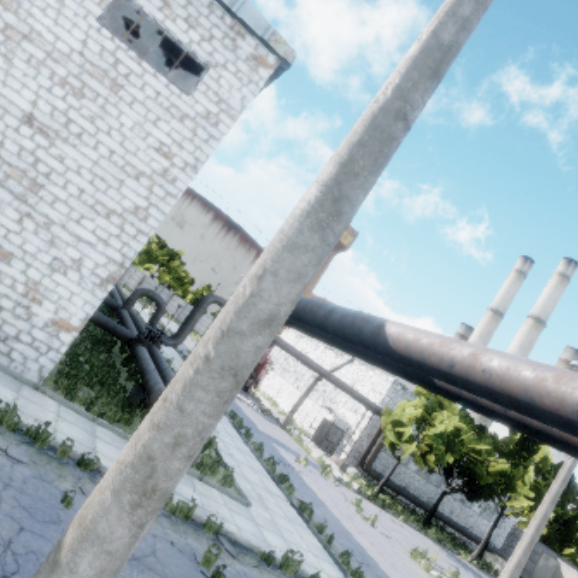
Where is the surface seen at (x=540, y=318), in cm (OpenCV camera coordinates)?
(2916, 328, 6283)

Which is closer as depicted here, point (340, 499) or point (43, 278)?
point (43, 278)

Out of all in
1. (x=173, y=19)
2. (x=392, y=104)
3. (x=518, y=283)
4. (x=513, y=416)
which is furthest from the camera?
(x=518, y=283)

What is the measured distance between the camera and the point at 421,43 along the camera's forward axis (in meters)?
3.86

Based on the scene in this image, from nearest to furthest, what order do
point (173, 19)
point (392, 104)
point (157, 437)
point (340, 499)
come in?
point (157, 437), point (392, 104), point (173, 19), point (340, 499)

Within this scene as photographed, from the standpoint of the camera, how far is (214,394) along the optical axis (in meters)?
3.46

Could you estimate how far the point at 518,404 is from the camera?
5571 millimetres

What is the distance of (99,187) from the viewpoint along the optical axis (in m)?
14.4

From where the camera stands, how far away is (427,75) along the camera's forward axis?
3809mm

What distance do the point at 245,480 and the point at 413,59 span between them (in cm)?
1737

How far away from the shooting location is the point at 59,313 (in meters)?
14.4

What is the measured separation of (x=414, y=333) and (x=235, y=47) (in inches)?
438

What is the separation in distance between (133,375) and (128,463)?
2055cm

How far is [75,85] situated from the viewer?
14025 mm

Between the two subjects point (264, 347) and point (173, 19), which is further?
point (173, 19)

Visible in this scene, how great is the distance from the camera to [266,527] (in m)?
15.4

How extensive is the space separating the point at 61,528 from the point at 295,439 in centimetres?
3234

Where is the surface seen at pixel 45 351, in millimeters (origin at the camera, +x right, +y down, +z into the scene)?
(-6187, 1557, 14404)

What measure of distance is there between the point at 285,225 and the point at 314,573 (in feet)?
39.8

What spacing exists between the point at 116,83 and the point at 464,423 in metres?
32.7

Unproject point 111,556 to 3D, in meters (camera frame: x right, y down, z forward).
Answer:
(-1.03, 1.56, 3.32)

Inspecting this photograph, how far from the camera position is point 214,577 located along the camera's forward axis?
10142 mm

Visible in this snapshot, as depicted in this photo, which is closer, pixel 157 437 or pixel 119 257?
pixel 157 437
